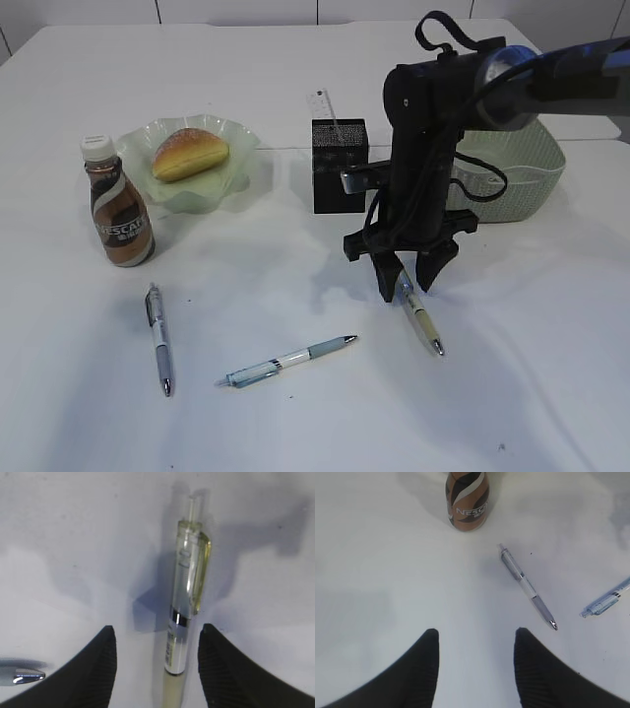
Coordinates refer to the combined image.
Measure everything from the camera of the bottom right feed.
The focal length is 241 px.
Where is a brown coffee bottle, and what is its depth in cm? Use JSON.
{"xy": [468, 499], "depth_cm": 29.4}
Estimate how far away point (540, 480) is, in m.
0.41
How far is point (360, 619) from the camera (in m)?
0.34
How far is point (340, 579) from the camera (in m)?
0.35
